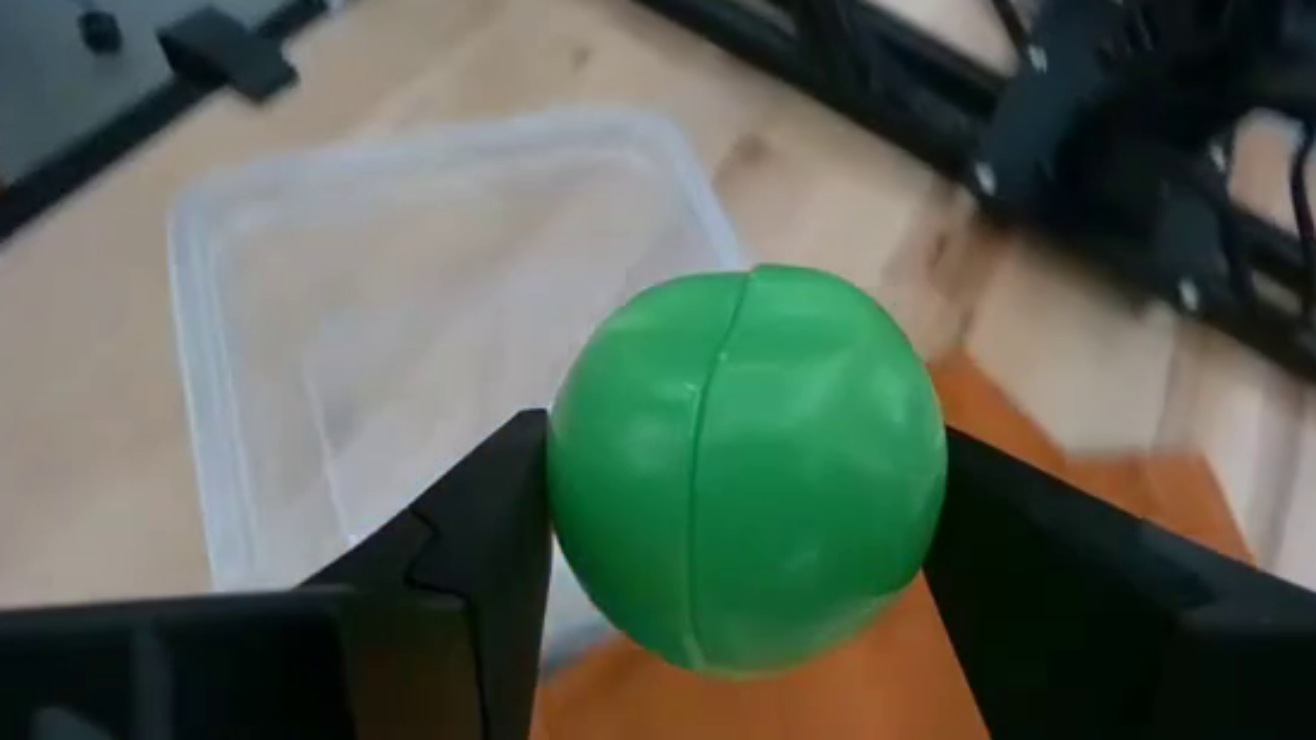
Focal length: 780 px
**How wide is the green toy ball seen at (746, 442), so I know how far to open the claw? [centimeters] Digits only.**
4.4

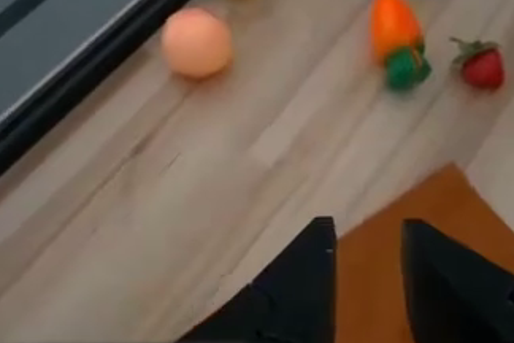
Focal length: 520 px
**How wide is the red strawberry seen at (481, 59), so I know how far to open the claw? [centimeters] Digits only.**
3.5

